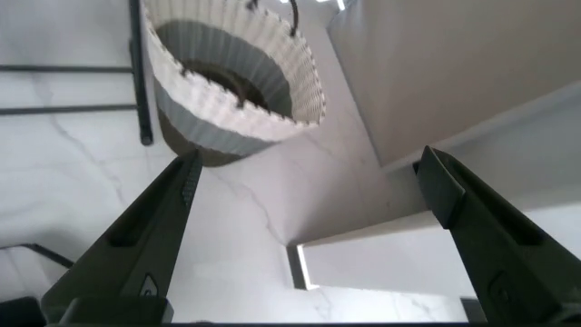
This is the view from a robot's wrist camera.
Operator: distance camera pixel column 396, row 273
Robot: 24.2 inches
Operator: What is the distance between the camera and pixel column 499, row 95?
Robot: 37.0 inches
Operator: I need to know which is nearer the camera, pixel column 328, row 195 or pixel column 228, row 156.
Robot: pixel column 228, row 156
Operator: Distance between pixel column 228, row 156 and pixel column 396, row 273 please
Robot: 23.2 inches
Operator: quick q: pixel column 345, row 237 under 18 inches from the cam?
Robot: no
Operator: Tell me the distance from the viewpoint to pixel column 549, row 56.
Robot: 32.6 inches
